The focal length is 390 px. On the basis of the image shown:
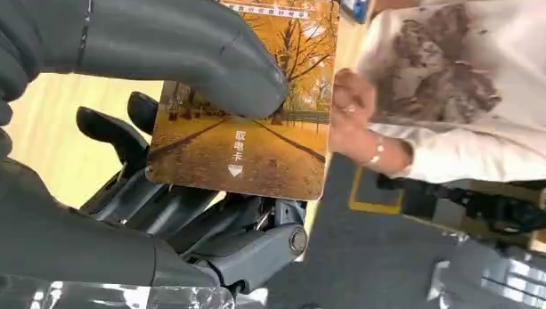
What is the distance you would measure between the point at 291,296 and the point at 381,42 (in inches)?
51.26

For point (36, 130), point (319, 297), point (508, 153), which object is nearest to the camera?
point (36, 130)

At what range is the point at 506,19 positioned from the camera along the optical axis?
0.742 meters

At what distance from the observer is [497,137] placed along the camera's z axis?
0.711m

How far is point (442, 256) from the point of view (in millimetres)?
3124

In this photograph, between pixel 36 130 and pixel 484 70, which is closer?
pixel 36 130

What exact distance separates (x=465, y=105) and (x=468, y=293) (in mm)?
2660

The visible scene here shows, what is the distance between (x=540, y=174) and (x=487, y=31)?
0.963 ft

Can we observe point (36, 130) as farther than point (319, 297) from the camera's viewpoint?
No

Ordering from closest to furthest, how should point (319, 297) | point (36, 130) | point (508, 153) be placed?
point (36, 130) < point (508, 153) < point (319, 297)

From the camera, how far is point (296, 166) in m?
0.119

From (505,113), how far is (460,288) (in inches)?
105.90

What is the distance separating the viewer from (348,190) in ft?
6.554

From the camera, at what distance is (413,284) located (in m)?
2.801

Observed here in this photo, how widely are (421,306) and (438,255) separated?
42.6 cm

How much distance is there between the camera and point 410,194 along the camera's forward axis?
8.213 feet

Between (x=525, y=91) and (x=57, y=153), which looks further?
(x=525, y=91)

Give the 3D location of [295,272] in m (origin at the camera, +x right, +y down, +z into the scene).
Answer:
(0.103, 0.546, 1.787)

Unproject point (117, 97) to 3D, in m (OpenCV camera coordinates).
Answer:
(-0.138, -0.051, 0.341)

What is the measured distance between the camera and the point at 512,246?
1.807 metres

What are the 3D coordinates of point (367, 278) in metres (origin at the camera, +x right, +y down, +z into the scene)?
(0.563, 0.739, 2.293)

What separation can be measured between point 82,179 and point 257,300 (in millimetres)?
1432

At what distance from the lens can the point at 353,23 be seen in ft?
1.842
